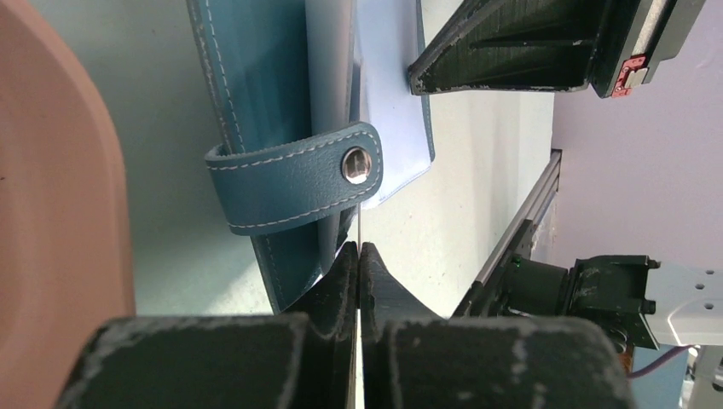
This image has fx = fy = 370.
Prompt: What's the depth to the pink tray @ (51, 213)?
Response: ~7.8 cm

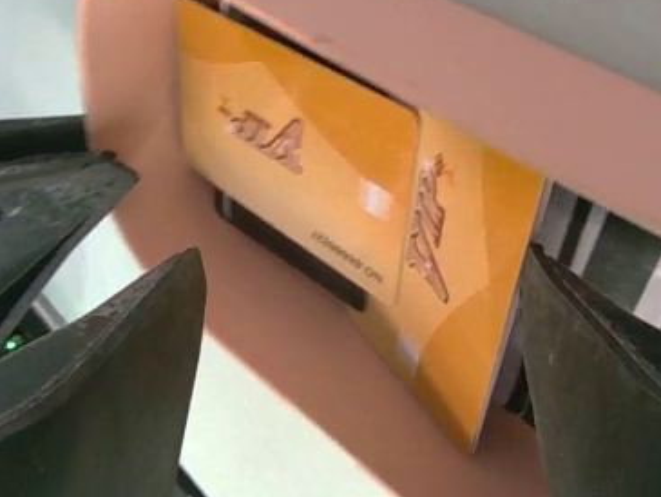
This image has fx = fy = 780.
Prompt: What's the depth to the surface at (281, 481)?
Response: ~32.7 cm

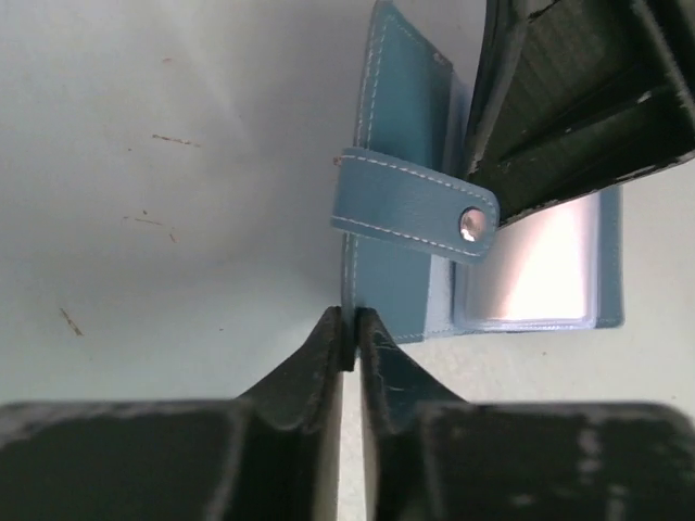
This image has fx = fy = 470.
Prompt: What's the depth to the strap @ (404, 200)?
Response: ~12.4 cm

